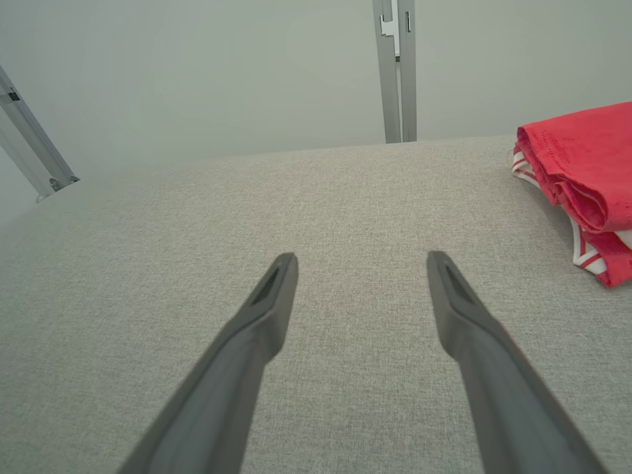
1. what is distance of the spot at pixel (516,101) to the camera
25.1 inches
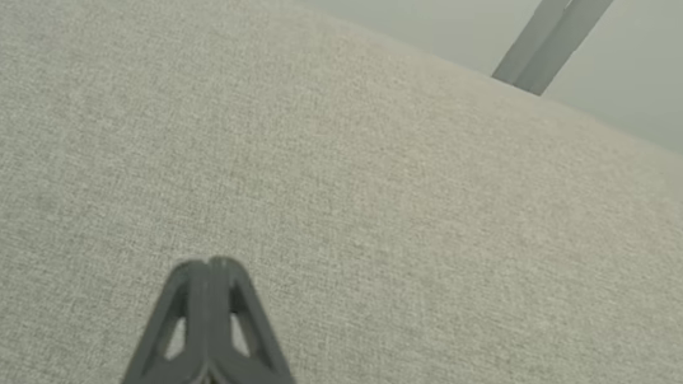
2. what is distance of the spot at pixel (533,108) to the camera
20.0 inches
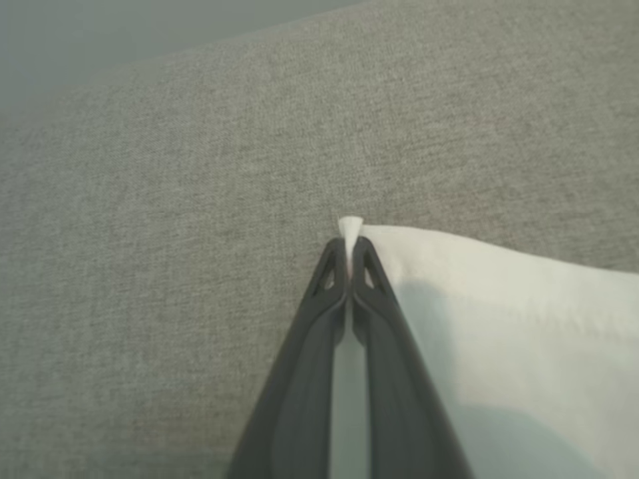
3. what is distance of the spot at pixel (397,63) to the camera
4.8 inches
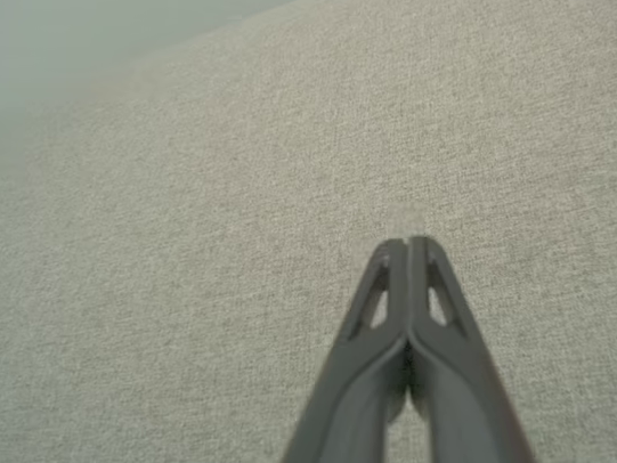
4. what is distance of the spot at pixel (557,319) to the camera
7.1 inches
